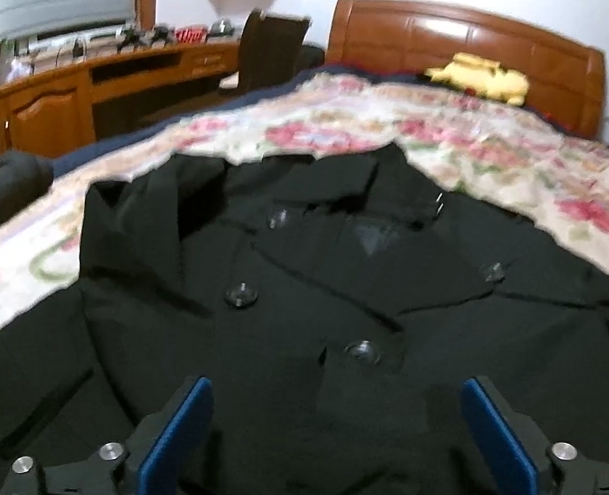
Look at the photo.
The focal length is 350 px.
Checking the surface at <177, 87> against the surface at <159, 233>, the one with less depth is the surface at <159, 233>.
In terms of distance to the camera, between the surface at <201, 20> and the surface at <127, 424> the larger belongs to the surface at <201, 20>.
Of the surface at <162, 281> and the surface at <282, 80>, the camera is closer to the surface at <162, 281>.
From the viewpoint of this photo, the surface at <193, 45> is 1.40 metres away.
The distance from the surface at <201, 20> to the surface at <127, 424> is 2.33 metres.
